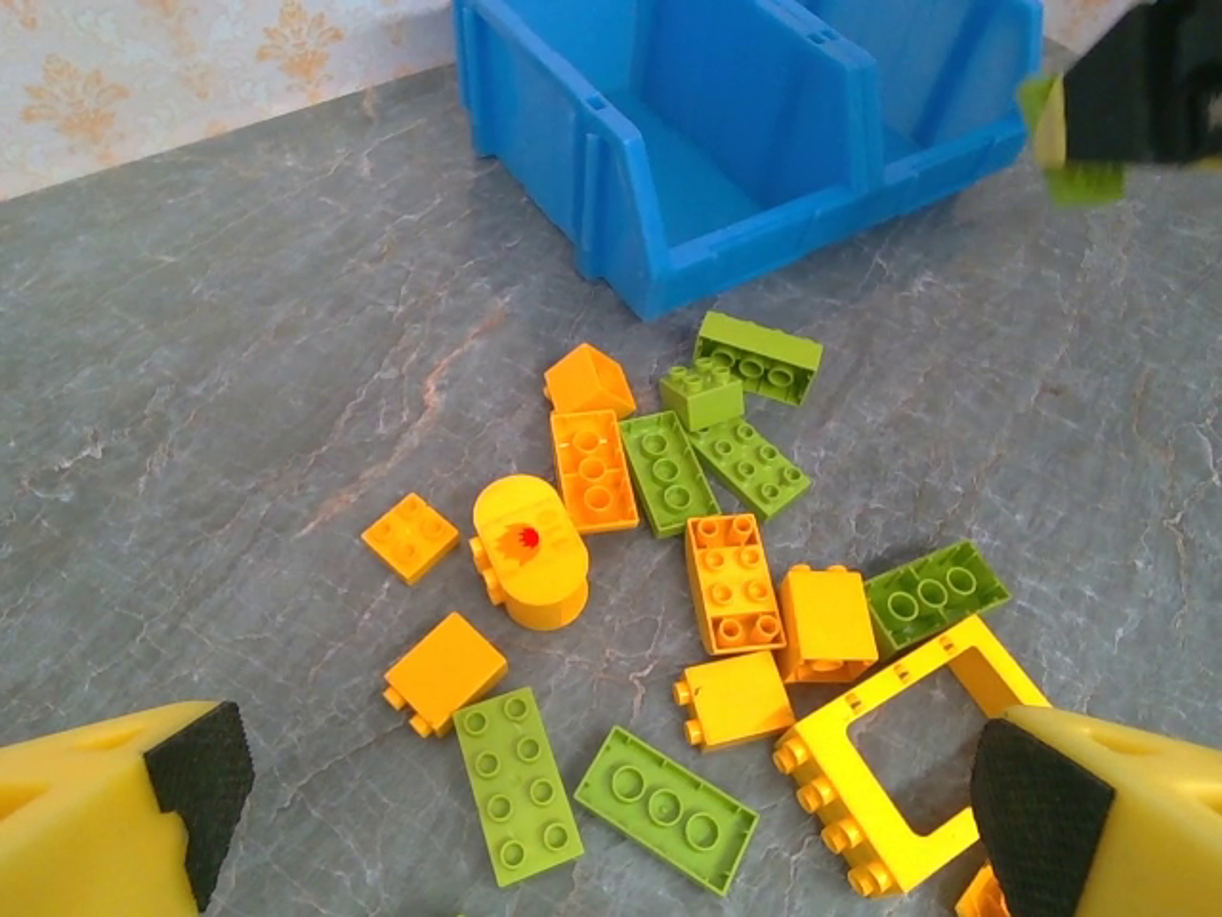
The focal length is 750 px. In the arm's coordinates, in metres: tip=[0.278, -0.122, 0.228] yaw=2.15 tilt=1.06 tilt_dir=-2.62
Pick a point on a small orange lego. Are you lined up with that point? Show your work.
Small orange lego: at (413, 535)
Spot straight below the gripper: (557, 898)
Error right in the image ≈ -0.071 m
Error up in the image ≈ 0.141 m
Image right, in the arm's axes = (cos(yaw), sin(yaw)) = (cos(2.15), sin(2.15)) = (-0.547, 0.837)
Image up, in the arm's axes = (-sin(yaw), cos(yaw)) = (-0.837, -0.547)
Move = error right × image right + error up × image up = -0.071 × (-0.547, 0.837) + 0.141 × (-0.837, -0.547) = (-0.079, -0.137) m
New position = tip + move = (0.278, -0.122) + (-0.079, -0.137) = (0.199, -0.259) m
Length of the move = √((-0.079)² + (-0.137)²) = 0.158 m
Lined up (within 0.02 m)? 0.158 ≥ 0.02, so no
